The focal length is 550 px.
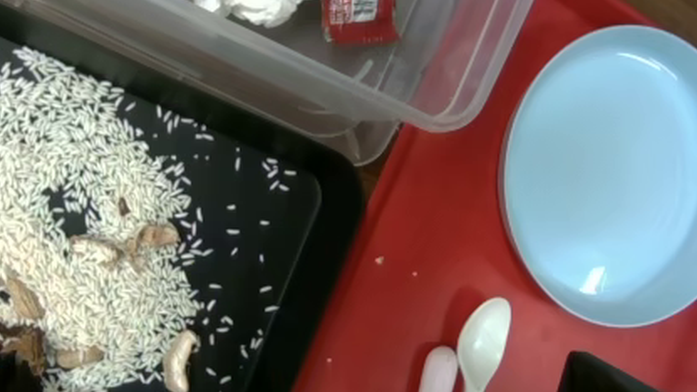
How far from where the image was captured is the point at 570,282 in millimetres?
361

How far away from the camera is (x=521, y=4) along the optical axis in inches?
8.85

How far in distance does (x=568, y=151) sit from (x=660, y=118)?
0.077 m

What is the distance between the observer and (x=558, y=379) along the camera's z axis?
362 millimetres

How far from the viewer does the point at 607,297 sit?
1.212 feet

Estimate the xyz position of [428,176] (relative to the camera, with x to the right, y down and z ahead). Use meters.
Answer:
(0.046, -0.011, 0.325)

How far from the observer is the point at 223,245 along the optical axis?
287mm

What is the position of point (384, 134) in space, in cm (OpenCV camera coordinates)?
(1.9, -3.4, 30.7)

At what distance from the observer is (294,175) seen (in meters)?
0.298

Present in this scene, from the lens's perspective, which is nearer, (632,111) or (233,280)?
(233,280)

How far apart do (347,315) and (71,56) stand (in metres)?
0.200

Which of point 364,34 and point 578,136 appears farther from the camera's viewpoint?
point 578,136

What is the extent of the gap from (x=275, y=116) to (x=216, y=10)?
6.3 centimetres

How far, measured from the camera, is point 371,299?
316 mm

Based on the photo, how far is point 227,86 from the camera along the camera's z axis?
0.924ft

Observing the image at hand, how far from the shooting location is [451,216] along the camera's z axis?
33.2cm

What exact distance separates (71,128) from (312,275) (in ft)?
0.475

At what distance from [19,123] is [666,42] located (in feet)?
1.250

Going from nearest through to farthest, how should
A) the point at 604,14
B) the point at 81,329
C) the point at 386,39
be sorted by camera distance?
the point at 81,329 → the point at 386,39 → the point at 604,14

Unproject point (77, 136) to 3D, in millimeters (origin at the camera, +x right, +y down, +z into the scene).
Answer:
(-135, -30, 259)

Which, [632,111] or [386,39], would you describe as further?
[632,111]

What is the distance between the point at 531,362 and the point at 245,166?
219 mm

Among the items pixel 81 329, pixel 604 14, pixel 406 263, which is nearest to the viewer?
pixel 81 329
